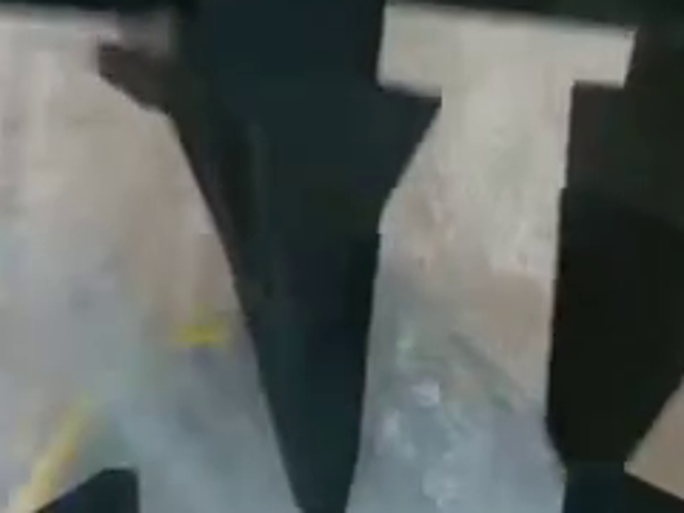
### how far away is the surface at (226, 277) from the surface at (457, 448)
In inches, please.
3.4

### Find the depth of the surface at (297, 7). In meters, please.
0.118

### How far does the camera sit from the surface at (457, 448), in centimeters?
27.9

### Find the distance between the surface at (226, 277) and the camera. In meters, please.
0.266

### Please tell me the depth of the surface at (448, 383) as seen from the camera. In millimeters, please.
283

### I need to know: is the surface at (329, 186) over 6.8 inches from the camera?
no

